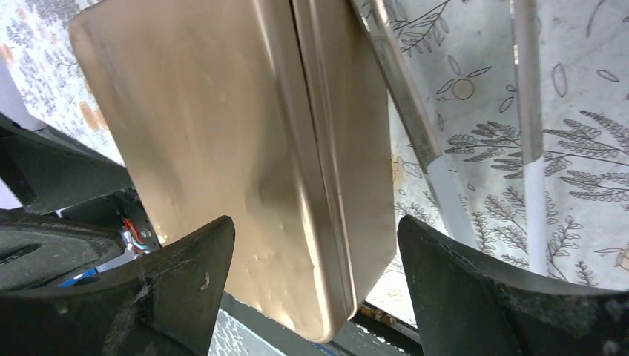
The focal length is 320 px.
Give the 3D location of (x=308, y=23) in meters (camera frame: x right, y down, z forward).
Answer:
(-0.003, -0.055, 0.110)

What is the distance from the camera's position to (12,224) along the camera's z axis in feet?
0.487

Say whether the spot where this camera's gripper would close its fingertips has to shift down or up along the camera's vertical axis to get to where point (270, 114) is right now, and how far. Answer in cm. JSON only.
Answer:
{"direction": "up", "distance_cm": 4.3}

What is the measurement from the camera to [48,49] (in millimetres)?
389

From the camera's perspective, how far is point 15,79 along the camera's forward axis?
1.705 ft

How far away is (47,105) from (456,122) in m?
0.590

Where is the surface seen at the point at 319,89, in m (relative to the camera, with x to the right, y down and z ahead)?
(0.001, -0.034, 0.119)

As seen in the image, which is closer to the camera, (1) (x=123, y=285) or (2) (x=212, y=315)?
(1) (x=123, y=285)

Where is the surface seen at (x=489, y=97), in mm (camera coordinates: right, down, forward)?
(75, -36, 138)

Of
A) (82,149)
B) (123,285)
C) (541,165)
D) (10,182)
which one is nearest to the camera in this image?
(123,285)

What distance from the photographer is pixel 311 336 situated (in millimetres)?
168

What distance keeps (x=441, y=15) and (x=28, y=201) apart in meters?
0.288

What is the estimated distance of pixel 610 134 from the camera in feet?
0.394

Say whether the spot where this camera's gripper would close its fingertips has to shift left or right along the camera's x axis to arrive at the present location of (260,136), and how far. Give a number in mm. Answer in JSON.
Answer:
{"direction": "left", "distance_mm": 22}

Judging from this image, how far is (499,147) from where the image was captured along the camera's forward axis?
144mm

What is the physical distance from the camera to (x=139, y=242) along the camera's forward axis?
1.578 feet

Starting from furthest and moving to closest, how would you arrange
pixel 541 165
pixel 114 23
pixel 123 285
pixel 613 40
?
pixel 114 23 → pixel 541 165 → pixel 613 40 → pixel 123 285

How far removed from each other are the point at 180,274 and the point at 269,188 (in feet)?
0.182

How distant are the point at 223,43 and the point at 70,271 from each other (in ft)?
0.481

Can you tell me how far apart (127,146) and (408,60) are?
0.619 feet

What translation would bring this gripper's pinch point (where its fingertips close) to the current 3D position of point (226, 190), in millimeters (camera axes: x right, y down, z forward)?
(-45, -14, 11)

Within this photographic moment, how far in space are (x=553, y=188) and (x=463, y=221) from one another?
42 mm

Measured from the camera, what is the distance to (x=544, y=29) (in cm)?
11.8

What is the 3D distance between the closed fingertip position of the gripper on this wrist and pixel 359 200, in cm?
2.3

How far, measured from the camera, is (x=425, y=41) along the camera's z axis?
14.3cm

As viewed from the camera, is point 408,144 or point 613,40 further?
point 408,144
